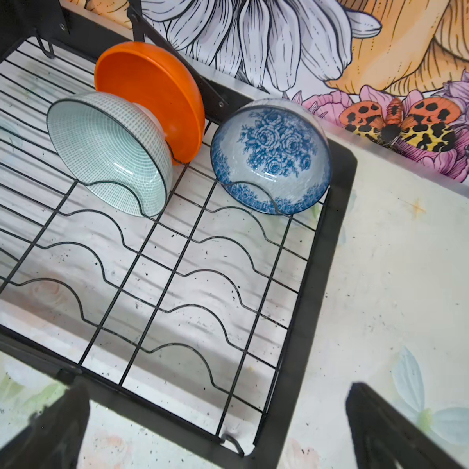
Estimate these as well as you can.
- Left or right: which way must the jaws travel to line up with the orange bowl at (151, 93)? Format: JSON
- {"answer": "left"}
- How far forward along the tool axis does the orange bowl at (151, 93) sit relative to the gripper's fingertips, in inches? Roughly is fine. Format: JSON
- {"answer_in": 9}
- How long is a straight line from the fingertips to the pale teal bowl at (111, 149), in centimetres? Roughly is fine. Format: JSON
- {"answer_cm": 25}
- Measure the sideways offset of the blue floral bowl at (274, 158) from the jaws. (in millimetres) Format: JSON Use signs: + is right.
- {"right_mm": 66}
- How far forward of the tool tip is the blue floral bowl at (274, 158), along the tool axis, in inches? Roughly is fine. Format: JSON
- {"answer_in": 10}
